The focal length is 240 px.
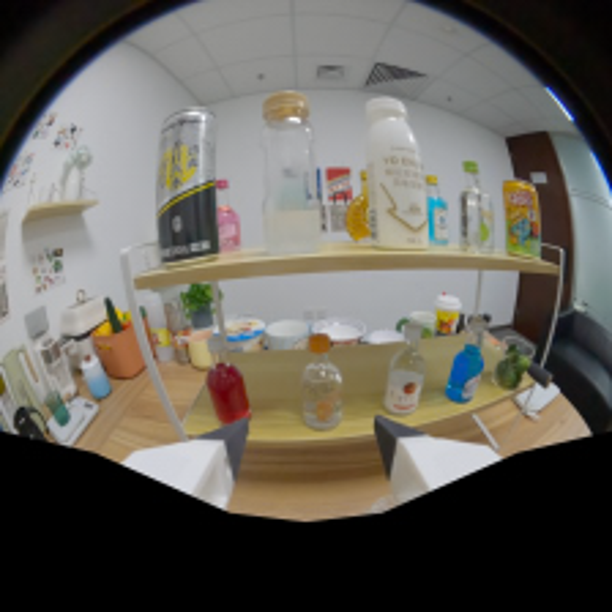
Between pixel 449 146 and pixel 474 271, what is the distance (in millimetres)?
1354

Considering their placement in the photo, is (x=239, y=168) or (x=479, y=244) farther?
(x=239, y=168)

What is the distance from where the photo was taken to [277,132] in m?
0.144

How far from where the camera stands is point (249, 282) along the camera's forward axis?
2040 mm

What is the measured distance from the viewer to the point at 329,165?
1.746m

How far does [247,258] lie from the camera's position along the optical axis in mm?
175

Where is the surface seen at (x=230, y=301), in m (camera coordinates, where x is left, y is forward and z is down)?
(0.682, 2.094, -0.052)

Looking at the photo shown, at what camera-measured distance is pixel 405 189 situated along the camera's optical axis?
0.158 m

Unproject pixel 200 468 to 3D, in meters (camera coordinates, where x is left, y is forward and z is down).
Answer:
(0.039, 0.066, 0.059)

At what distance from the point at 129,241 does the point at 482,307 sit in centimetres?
314.6

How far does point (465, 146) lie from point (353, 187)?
149.5 centimetres

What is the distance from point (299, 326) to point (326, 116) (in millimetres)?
1996

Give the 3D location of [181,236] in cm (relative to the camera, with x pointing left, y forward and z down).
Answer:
(9.5, 15.9, -5.5)

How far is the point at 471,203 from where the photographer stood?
6.59 inches

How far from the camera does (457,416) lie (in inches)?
8.15

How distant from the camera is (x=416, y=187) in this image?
0.157 meters

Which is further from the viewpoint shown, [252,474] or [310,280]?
[310,280]

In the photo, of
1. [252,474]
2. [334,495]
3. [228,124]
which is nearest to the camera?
[334,495]

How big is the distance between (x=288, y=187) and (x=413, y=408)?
242 millimetres

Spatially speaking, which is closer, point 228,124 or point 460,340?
point 460,340

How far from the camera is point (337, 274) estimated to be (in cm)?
202.9

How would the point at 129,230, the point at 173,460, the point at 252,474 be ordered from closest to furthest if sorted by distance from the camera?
the point at 173,460 → the point at 252,474 → the point at 129,230

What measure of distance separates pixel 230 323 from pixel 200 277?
21.05 inches
